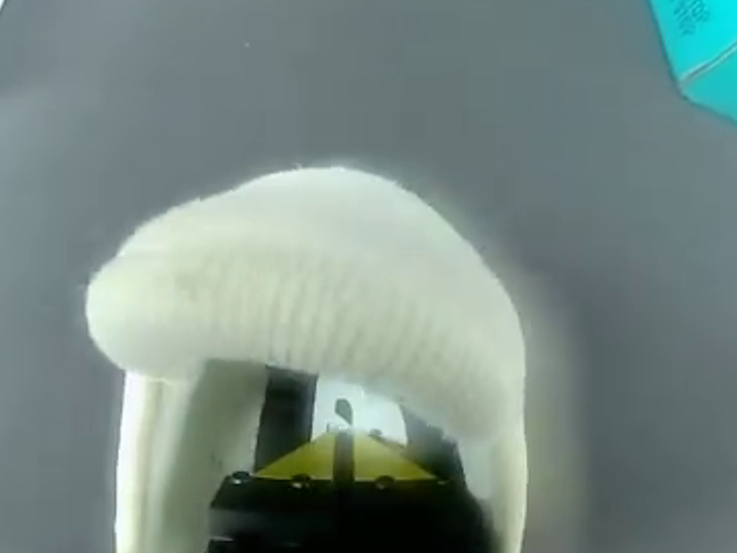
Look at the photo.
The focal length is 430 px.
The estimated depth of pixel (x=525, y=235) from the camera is 15 centimetres.
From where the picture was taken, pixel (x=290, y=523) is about 7 centimetres away.
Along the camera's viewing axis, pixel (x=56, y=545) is 13 centimetres out.
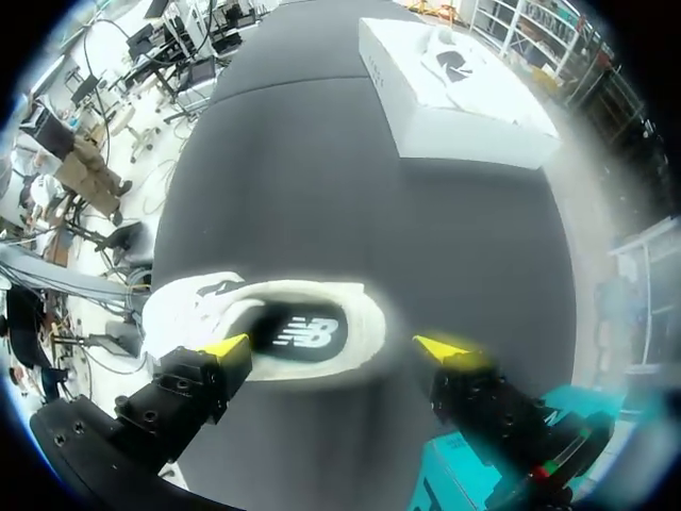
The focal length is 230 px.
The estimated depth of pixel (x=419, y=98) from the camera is 19 centimetres.
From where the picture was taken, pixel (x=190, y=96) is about 115 centimetres away.
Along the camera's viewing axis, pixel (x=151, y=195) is 125 centimetres out.
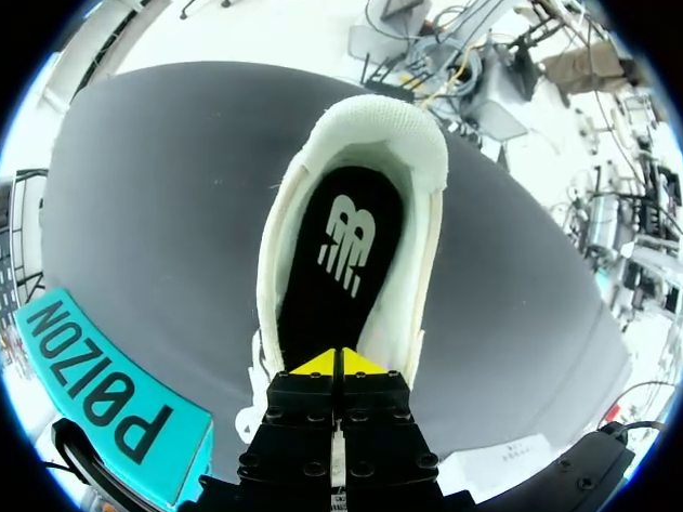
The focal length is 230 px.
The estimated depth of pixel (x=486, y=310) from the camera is 19 centimetres.
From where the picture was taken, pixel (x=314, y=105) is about 16 centimetres away.
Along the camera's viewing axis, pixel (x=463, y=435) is 24 centimetres out.
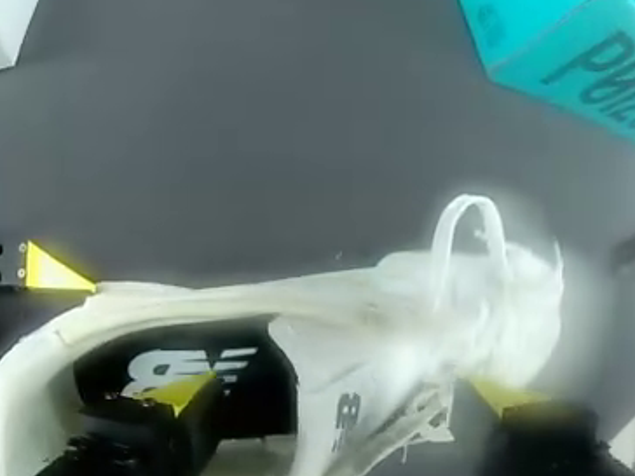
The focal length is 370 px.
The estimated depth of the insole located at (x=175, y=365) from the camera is 14 centimetres.
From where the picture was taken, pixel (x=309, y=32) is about 24 centimetres away.
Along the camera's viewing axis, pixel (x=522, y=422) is 7 centimetres out.
